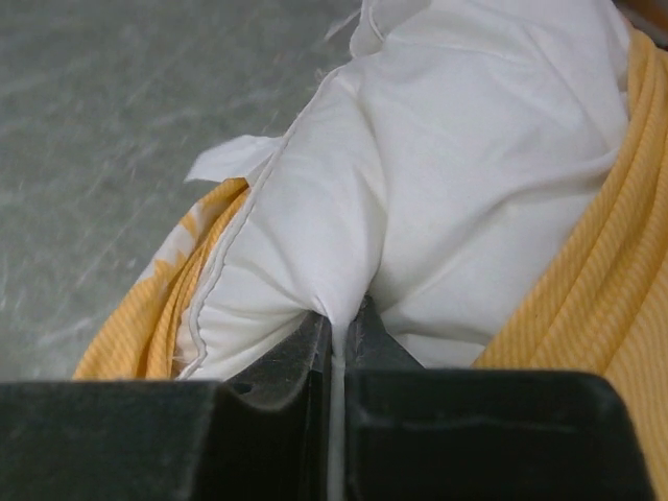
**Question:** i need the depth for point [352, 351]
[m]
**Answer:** 0.10

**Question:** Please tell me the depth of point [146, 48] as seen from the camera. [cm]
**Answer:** 44

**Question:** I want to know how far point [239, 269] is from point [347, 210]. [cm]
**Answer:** 4

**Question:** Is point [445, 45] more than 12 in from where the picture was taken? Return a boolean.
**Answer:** False

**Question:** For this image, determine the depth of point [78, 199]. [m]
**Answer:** 0.41

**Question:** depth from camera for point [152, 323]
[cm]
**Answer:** 19

